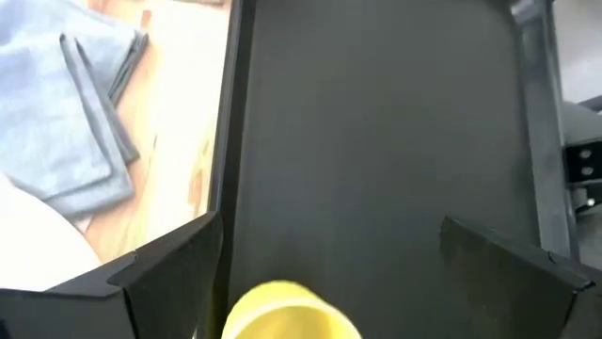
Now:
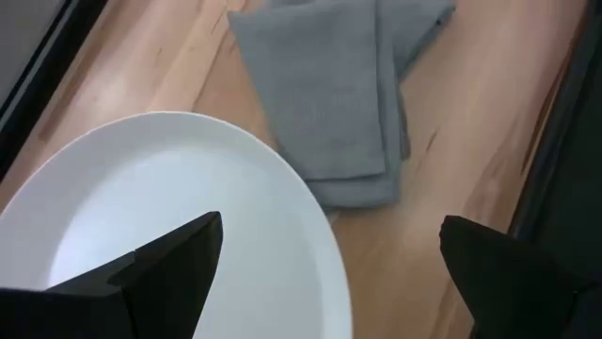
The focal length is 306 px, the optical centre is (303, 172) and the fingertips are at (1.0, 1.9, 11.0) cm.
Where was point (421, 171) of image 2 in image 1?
[152, 164]
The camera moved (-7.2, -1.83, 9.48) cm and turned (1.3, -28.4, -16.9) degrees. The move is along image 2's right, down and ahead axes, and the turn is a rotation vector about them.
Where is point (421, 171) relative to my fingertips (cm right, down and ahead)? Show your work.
In image 1: (152, 164)
Lens distortion: small
With the camera's turn undone = (152, 164) rotated by (-1.3, 28.4, 16.9) degrees = (319, 153)
Parallax in x = 319 - 421 = -102 px
Pixels from centre = 319 - 303 = 16 px
Depth = (focal length * move right - pixels from centre * move ahead) / parallax = (306 * (-7.2) - 16 * 9.48) / (-102) = (-2203.2 - 151.68) / (-102) = -2354.88 / (-102) = 23.1 cm
Right of the camera = (x - centre x) * depth / focal length = (421 - 303) * 23.1 / 306 = 8.9 cm
Down from the camera = (y - centre y) * depth / focal length = (171 - 172) * 23.1 / 306 = -0.1 cm
Offset = (right, down, depth) - fingertips = (8.9, -0.1, 23.1) - (1.0, 1.9, 11.0) = (7.9, -2.0, 12.1) cm
Is that point where the fingertips would close? no
